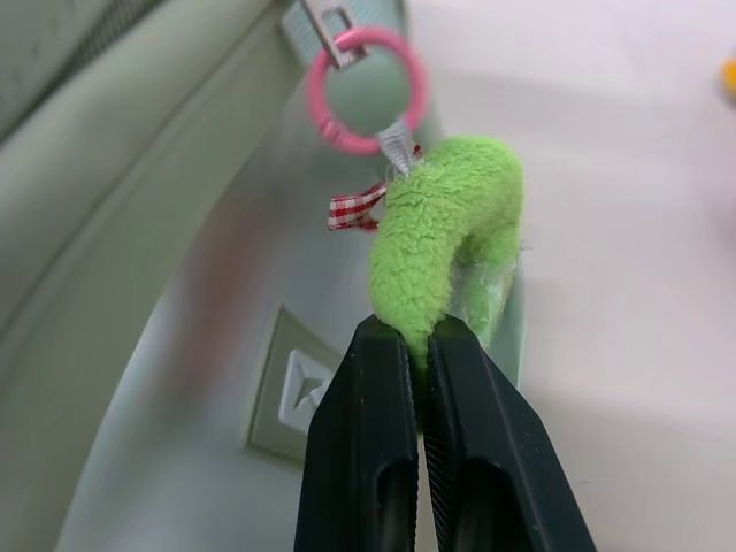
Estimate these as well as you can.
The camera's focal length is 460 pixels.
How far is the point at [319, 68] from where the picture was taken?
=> 9.7cm.
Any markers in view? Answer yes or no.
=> No.
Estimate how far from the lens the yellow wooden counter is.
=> I can't spot any yellow wooden counter.
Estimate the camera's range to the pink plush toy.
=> I don't see a pink plush toy.
